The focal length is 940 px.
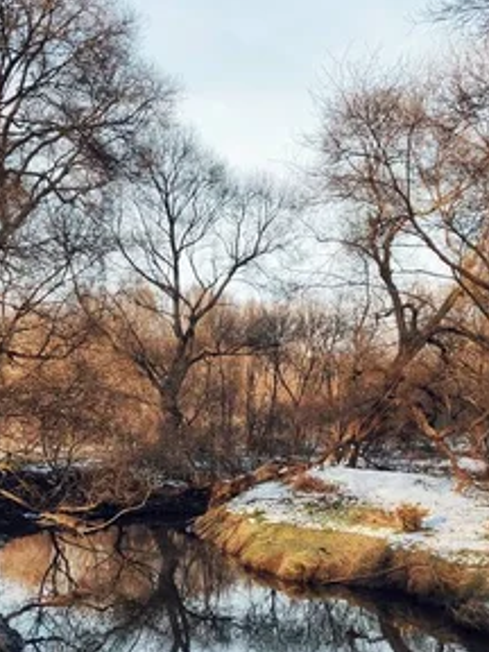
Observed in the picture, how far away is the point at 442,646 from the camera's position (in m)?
12.7

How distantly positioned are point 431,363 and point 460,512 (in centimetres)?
755

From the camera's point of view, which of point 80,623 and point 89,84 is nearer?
point 80,623

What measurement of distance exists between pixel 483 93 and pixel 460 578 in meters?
7.44

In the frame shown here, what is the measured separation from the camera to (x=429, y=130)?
17.9 meters

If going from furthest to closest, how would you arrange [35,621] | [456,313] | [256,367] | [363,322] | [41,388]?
[256,367] → [363,322] → [456,313] → [41,388] → [35,621]

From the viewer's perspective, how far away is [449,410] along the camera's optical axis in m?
22.0

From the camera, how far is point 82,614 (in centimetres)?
1469

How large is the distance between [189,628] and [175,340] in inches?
848

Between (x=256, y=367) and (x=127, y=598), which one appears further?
(x=256, y=367)

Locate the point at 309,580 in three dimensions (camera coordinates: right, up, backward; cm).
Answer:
(120, -474, -1706)

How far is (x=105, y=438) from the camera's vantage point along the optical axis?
21.3m

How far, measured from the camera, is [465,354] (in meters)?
22.8

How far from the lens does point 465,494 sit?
62.3 feet

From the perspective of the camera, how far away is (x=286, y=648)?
43.7 ft

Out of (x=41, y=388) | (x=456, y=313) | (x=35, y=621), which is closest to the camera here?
(x=35, y=621)

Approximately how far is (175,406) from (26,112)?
1261cm

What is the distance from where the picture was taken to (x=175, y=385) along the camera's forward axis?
1201 inches

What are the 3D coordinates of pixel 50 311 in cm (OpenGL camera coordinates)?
(-374, 26, -1839)

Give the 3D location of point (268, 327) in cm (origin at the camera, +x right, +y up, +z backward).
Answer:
(87, -7, -3421)

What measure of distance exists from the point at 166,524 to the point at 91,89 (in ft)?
38.4

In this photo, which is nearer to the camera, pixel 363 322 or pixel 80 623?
pixel 80 623

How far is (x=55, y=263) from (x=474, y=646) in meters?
9.62
